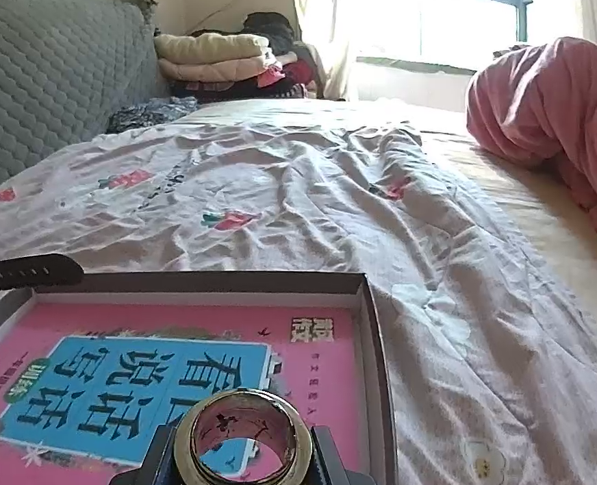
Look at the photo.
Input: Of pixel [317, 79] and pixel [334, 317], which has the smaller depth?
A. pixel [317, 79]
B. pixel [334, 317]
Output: B.
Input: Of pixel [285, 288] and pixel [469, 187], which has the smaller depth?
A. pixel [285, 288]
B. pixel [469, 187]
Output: A.
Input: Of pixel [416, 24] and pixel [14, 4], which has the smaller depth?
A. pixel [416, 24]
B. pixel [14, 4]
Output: B.
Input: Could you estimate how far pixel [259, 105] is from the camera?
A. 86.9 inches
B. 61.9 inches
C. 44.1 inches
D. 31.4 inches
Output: B.
